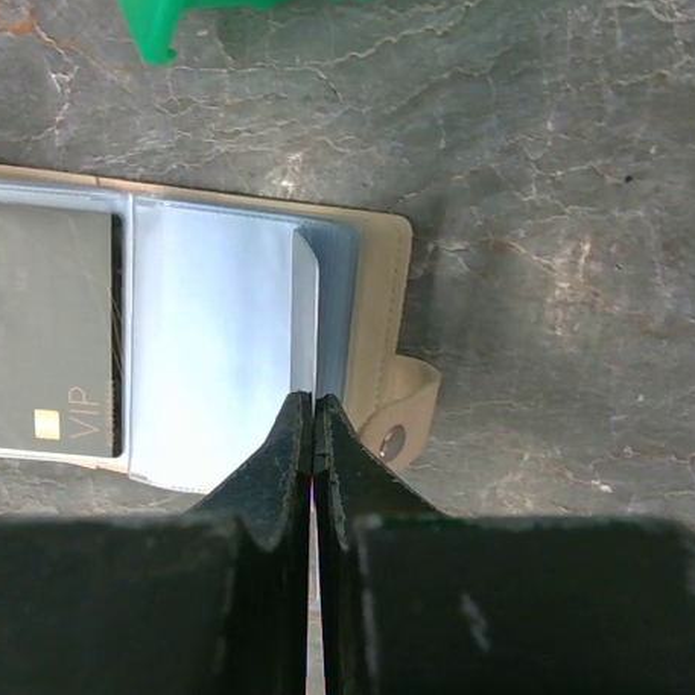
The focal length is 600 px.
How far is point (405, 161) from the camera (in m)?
0.166
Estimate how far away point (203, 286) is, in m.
0.183
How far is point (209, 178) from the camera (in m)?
0.182
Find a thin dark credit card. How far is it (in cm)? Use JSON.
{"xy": [38, 268], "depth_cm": 19.0}
